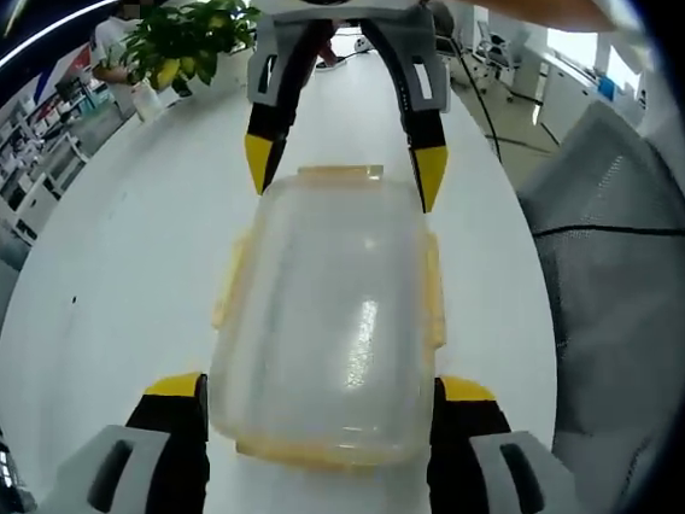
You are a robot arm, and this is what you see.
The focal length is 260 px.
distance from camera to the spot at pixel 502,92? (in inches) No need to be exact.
88 in

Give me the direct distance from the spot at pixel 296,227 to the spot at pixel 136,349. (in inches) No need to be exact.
8 in

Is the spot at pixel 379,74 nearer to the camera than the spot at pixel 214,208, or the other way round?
the spot at pixel 214,208

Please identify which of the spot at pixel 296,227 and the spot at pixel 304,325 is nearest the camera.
the spot at pixel 304,325

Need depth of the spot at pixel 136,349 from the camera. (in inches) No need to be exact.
7 in

